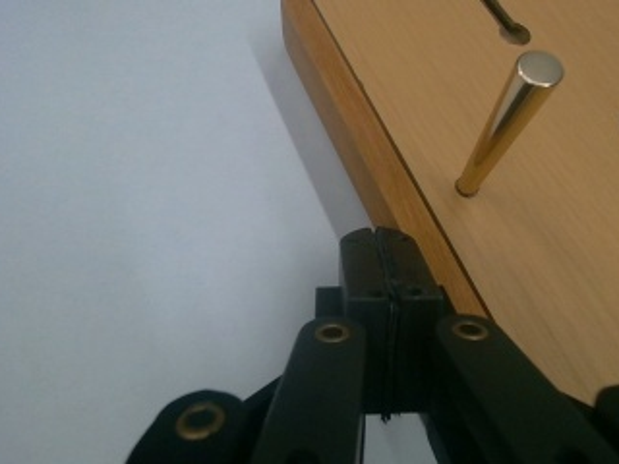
> What's the spatial distance between pixel (414, 124) and pixel (161, 203) (millimeters)? Roughly is fine. Tell me briefly.
The distance separating pixel (414, 124) and pixel (161, 203) is roughly 91 mm.
> What's the spatial distance between pixel (138, 159) and pixel (612, 33) (millimeters)? Roughly is fine. Tell me briefly.
The distance separating pixel (138, 159) and pixel (612, 33) is roughly 188 mm.
> What's the spatial distance between pixel (527, 132) and pixel (507, 188) (millimeters)? Roughly is fine. Tell me briefly.
The distance separating pixel (527, 132) and pixel (507, 188) is roughly 24 mm.
> Quick one: depth of pixel (138, 159) (millimeters)? Roughly is fine. Use a full sentence.
In this image, the depth of pixel (138, 159) is roughly 154 mm.
> Depth estimate for pixel (161, 203), please. Answer in millimeters. Roughly is fine. Tell me briefly.
The z-distance from the camera to pixel (161, 203) is 149 mm.
> How far off is pixel (414, 124) from whoever took this picture (millimeters)? Roughly is fine. Use a full sentence.
From the look of it, pixel (414, 124) is 140 mm from the camera.
